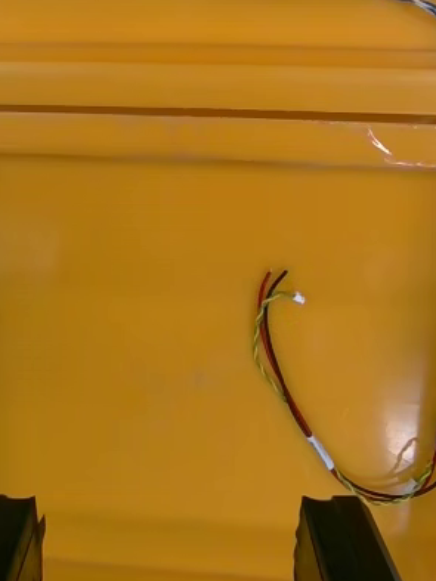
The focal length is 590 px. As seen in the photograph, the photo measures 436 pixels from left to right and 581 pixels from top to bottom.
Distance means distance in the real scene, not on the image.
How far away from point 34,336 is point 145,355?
60 millimetres

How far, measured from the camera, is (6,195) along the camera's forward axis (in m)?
0.28

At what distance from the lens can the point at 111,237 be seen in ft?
0.93

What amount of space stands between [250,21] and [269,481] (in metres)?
0.24

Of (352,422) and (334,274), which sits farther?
(352,422)

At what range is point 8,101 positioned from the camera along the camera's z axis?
0.640 ft

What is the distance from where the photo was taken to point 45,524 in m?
0.36

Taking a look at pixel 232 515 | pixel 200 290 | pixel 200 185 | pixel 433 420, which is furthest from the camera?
pixel 232 515

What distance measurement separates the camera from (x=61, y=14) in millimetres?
240

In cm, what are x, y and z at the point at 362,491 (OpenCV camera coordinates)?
(7.9, 11.0, 34.2)

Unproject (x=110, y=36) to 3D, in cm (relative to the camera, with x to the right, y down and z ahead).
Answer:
(-4.7, -11.2, 24.4)

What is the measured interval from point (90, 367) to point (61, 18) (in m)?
0.18

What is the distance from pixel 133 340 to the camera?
1.007ft

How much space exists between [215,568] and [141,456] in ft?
0.30

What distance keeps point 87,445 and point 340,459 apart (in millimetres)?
140

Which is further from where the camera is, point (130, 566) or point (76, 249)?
point (130, 566)

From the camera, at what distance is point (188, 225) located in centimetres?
28.1

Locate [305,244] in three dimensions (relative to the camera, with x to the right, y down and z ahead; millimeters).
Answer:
(41, -22, 284)

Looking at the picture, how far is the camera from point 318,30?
243mm

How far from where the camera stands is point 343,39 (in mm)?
245

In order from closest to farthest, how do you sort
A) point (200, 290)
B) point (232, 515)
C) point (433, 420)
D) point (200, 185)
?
point (200, 185) < point (200, 290) < point (433, 420) < point (232, 515)

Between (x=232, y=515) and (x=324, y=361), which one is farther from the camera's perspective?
(x=232, y=515)

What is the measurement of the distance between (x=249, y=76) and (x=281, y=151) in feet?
0.09
